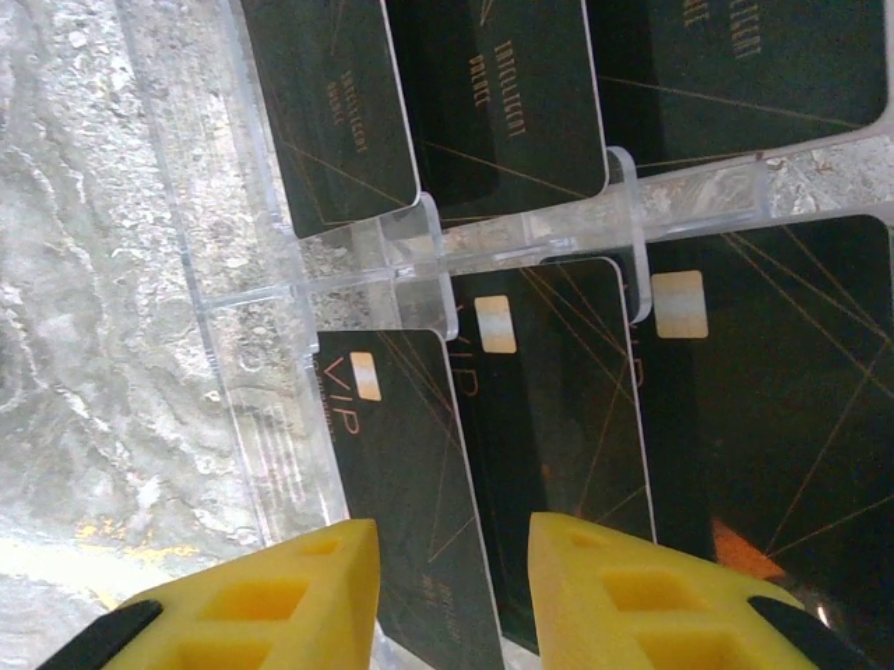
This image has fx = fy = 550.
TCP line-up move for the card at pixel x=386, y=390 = left 1.4 cm / up 1.3 cm
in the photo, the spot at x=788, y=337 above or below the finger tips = above
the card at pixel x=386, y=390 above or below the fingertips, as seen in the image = above
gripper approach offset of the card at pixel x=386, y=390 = 2.9 cm
